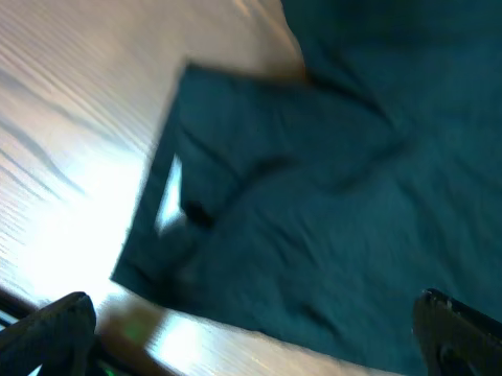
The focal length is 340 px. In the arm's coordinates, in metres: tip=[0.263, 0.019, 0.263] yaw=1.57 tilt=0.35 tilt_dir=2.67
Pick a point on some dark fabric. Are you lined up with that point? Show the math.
Dark fabric: at (375, 177)
Going straight down, the gripper lands at: (213, 183)
Gap right in the image ≈ 0.181 m
Gap up in the image ≈ 0.007 m
Image right, in the arm's axes = (cos(yaw), sin(yaw)) = (cos(1.57), sin(1.57)) = (0.001, 1.000)
Image up, in the arm's axes = (-sin(yaw), cos(yaw)) = (-1.000, 0.001)
Move = gap right × image right + gap up × image up = 0.181 × (0.001, 1.000) + 0.007 × (-1.000, 0.001) = (-0.007, 0.181) m
Goal = tip + move = (0.263, 0.019) + (-0.007, 0.181) = (0.256, 0.200) m
Length of the move = √((-0.007)² + 0.181²) = 0.181 m
Lined up (within 0.02 m)? 0.181 ≥ 0.02, so no
